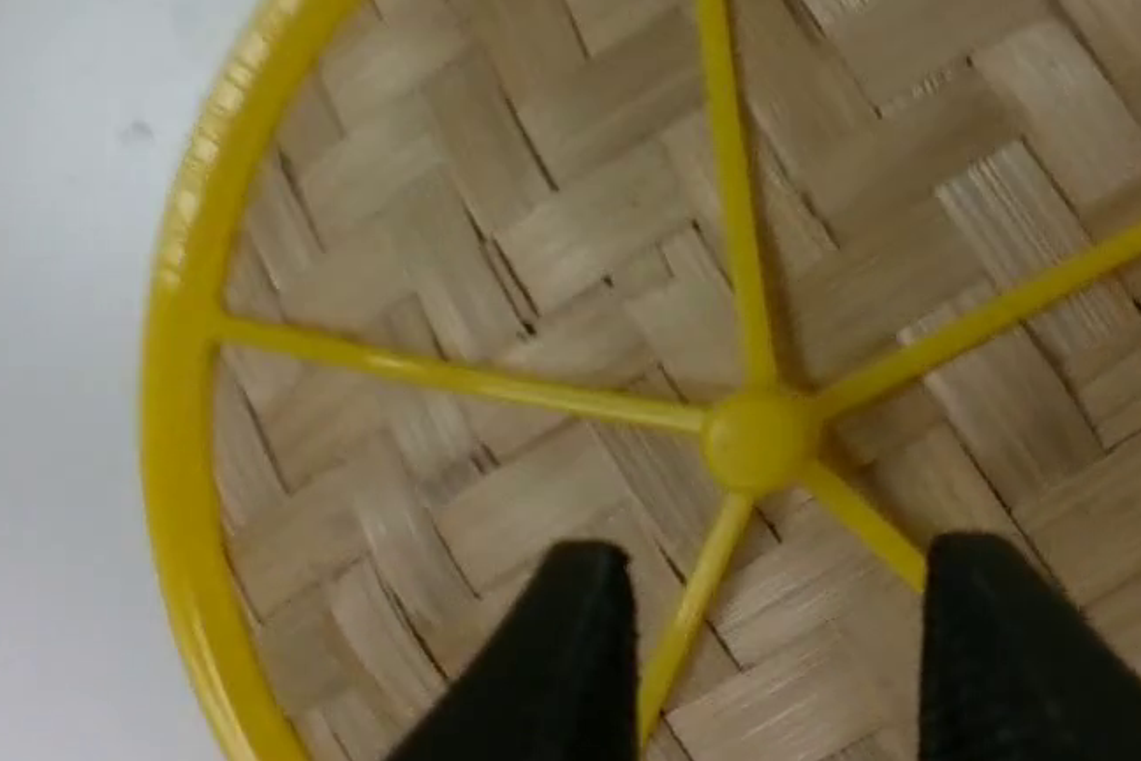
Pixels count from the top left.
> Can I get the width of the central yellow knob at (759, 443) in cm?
1.5 cm
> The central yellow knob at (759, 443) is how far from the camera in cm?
21.2 cm
